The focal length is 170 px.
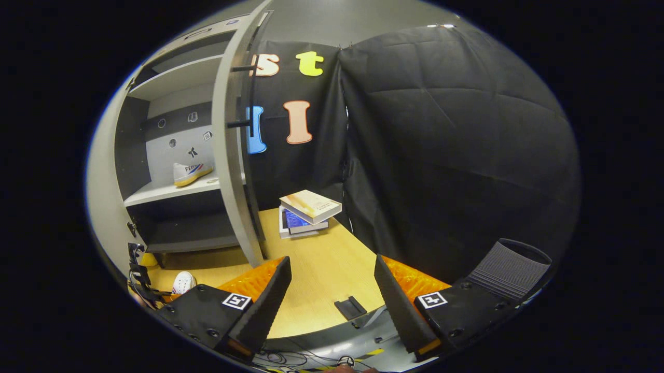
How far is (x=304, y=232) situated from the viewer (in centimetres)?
65.2

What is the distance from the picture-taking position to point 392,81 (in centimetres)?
59.0

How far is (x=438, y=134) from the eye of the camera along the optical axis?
51.7 centimetres

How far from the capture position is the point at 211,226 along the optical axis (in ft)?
1.542

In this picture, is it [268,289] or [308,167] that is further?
[308,167]

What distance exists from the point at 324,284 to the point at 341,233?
0.283 metres

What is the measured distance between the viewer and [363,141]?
0.920 metres

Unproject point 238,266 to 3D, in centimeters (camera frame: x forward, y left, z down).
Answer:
(44.7, 32.3, 29.6)

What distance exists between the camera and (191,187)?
1.072 feet

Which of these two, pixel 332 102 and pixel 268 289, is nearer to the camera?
pixel 268 289

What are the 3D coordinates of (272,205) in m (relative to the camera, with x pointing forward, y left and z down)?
(0.939, 0.362, 0.106)

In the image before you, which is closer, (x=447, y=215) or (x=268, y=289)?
(x=268, y=289)

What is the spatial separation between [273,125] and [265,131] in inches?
2.58

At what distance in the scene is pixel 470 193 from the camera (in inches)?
18.27

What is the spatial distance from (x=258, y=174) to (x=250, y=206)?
1.667 ft

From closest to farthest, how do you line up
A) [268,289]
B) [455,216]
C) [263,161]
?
[268,289]
[455,216]
[263,161]

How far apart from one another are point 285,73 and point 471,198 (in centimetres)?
119.9

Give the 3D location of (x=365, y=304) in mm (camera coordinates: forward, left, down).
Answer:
(345, -92, 358)

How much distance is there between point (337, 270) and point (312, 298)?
14.1 centimetres

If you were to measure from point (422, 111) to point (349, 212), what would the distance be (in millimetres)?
861

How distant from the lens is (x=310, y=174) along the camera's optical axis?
3.427 ft

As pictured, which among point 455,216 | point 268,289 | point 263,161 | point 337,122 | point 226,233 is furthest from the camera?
point 337,122

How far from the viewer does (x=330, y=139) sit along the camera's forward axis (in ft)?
3.378
